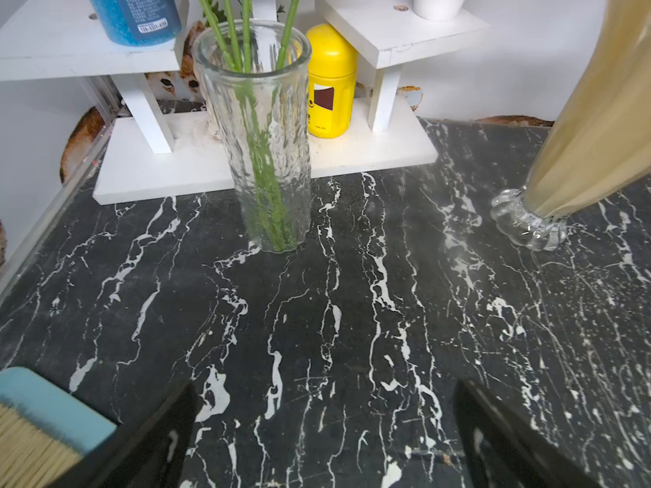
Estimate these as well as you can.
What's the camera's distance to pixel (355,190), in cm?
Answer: 38.0 centimetres or so.
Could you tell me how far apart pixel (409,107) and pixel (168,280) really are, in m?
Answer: Best guess: 0.432 metres.
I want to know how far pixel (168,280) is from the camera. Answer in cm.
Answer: Approximately 29.8 centimetres.
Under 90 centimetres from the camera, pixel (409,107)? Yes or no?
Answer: Yes.
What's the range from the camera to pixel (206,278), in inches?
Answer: The camera is 11.9 inches from pixel (206,278).
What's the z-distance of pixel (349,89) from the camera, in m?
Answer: Depth: 0.357 metres.
